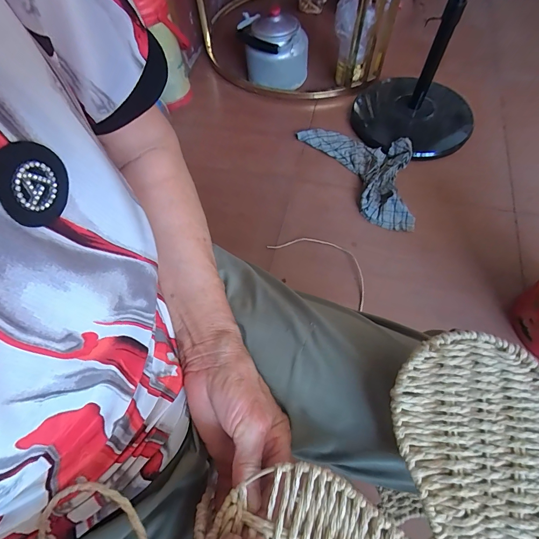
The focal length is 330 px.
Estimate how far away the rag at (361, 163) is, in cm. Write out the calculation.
Edges: (297, 139), (409, 140)
Real size ≈ 32.8 cm
Apparent size = √((409 − 297)² + (140 − 139)²) = 112 px
Distance from the camera = focal length × real size ÷ apparent size = 330 × 32.8 ÷ 112 = 96.6 cm
